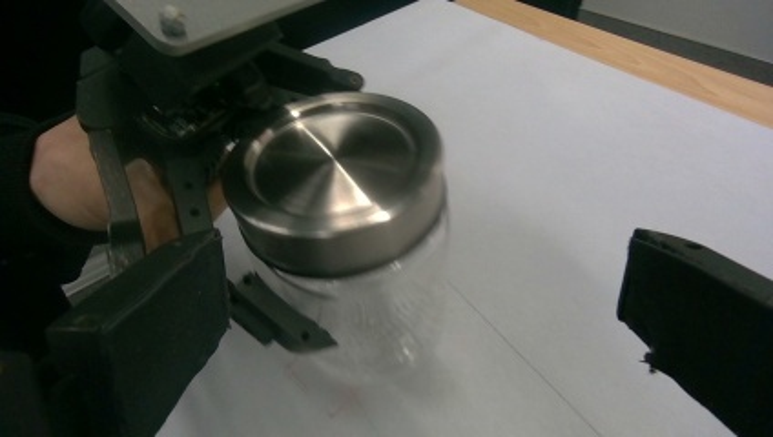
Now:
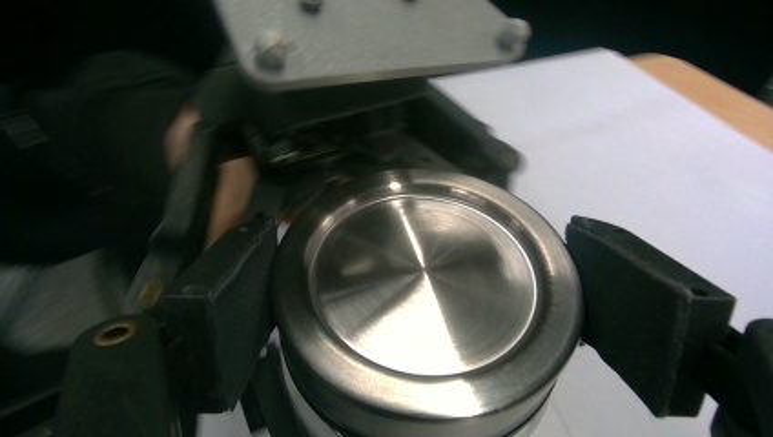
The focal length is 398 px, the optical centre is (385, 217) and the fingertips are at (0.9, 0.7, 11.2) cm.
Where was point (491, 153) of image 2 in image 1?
[339, 79]
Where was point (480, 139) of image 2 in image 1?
[326, 70]
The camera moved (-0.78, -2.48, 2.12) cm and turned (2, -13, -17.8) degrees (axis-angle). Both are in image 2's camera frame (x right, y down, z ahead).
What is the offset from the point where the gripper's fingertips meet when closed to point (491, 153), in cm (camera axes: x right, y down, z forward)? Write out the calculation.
Match in image 1: (339, 79)
Lens distortion: small
With the camera's turn undone = (339, 79) rotated by (-2, 13, 17.8) degrees = (471, 99)
Disparity in y = 99 − 153 = -54 px
Pixels from centre = 99 − 217 = -118 px
Depth = (focal length × move down − pixels from centre × move ahead) ÷ disparity = (398 × (-2.48) − (-118) × 2.12) ÷ (-54) = (-987.04 − (-250.16)) ÷ (-54) = -736.88 ÷ (-54) = 13.6 cm
Right of the camera = (x − centre x) × depth ÷ focal length = (491 − 385) × 13.6 ÷ 398 = 3.6 cm
Down from the camera = (y − centre y) × depth ÷ focal length = (153 − 217) × 13.6 ÷ 398 = -2.2 cm
From the fingertips = (right, down, depth) − fingertips = (3.6, -2.2, 13.6) − (0.9, 0.7, 11.2) = (2.7, -2.9, 2.4) cm
Between the fingers? no
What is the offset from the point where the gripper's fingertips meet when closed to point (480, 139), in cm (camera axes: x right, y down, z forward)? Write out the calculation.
Match in image 1: (326, 70)
Lens distortion: small
With the camera's turn undone = (326, 70) rotated by (-2, 13, 17.8) degrees = (461, 88)
Disparity in y = 88 − 139 = -51 px
Pixels from centre = 88 − 217 = -129 px
Depth = (focal length × move down − pixels from centre × move ahead) ÷ disparity = (398 × (-2.48) − (-129) × 2.12) ÷ (-51) = (-987.04 − (-273.48)) ÷ (-51) = -713.56 ÷ (-51) = 14.0 cm
Right of the camera = (x − centre x) × depth ÷ focal length = (480 − 385) × 14.0 ÷ 398 = 3.3 cm
Down from the camera = (y − centre y) × depth ÷ focal length = (139 − 217) × 14.0 ÷ 398 = -2.7 cm
From the fingertips = (right, down, depth) − fingertips = (3.3, -2.7, 14.0) − (0.9, 0.7, 11.2) = (2.4, -3.4, 2.8) cm
Between the fingers? no
